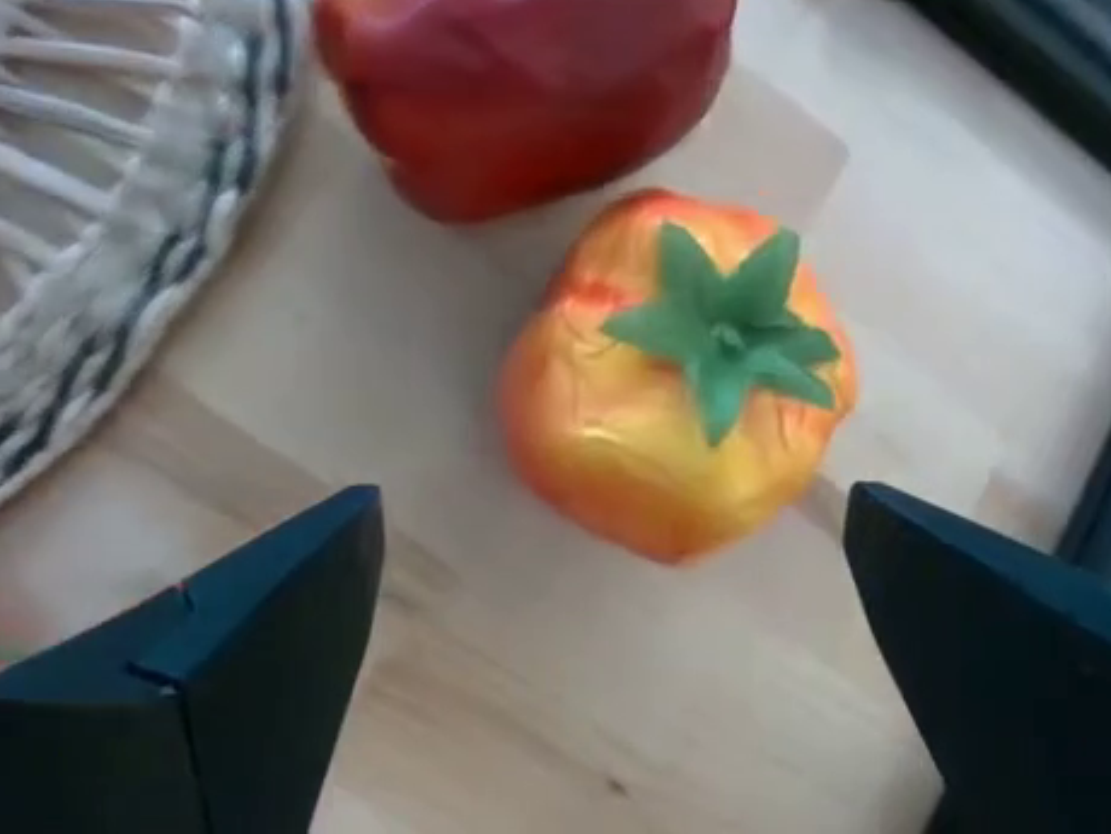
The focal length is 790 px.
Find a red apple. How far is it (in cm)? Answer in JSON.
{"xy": [525, 73], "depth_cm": 14.9}
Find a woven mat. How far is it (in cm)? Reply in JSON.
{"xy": [22, 252], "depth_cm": 17.8}
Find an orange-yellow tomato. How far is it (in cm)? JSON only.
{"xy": [675, 412], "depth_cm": 14.8}
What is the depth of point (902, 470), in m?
0.228
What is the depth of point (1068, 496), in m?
0.240
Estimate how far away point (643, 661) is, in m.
0.205
